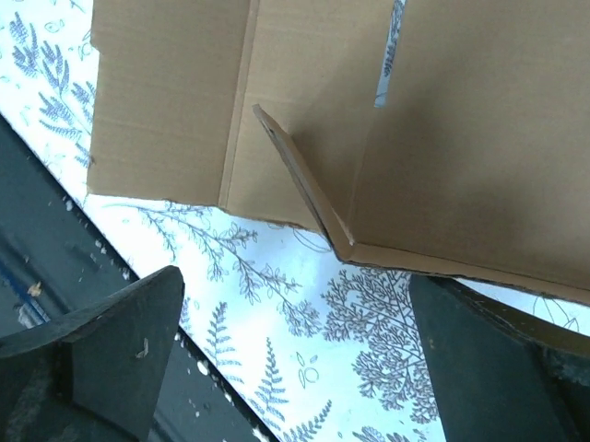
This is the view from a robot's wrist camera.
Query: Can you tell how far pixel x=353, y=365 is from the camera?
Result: 19.0 centimeters
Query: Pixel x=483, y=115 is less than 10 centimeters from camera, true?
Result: no
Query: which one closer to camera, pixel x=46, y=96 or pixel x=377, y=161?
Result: pixel x=377, y=161
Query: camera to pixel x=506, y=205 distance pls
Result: 16.5 centimeters
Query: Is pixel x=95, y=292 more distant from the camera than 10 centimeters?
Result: yes
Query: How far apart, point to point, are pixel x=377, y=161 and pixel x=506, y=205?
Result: 5.7 centimeters
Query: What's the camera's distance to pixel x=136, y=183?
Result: 17.9 centimeters
